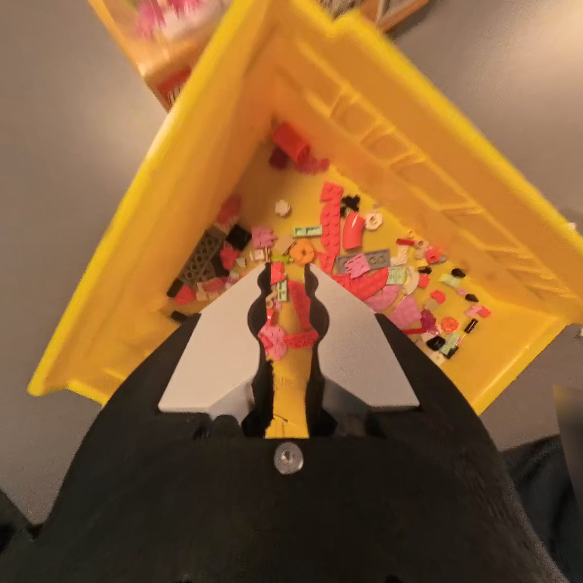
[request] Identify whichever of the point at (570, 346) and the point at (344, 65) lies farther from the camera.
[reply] The point at (570, 346).
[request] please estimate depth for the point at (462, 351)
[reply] 241 mm.
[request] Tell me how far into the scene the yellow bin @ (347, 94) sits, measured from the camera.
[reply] 121 mm.
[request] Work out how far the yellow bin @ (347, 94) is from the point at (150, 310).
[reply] 191 mm.
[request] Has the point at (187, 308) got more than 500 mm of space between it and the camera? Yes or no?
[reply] No.
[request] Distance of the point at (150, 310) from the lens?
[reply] 191 mm.
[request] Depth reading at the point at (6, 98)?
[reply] 169 mm.
